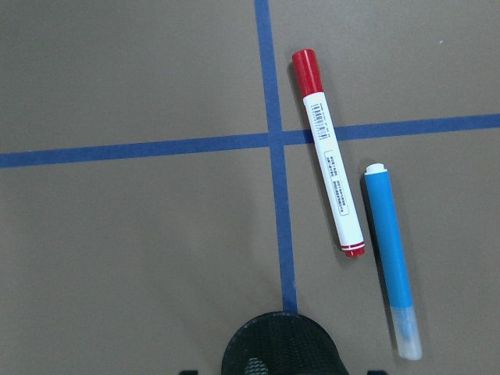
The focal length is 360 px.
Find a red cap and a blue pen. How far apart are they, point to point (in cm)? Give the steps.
Red cap: at (306, 66), depth ≈ 24.3 cm
Blue pen: at (377, 180), depth ≈ 24.2 cm
Difference in the image plane ≈ 9.0 cm
Depth difference = 24.3 − 24.2 = 0.1 cm
Distance = √(difference in the image plane² + depth difference²) = √(9.0² + 0.1²) = 9.0 cm
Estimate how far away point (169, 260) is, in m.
0.25
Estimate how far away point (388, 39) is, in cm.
25.7
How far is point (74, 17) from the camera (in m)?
0.25
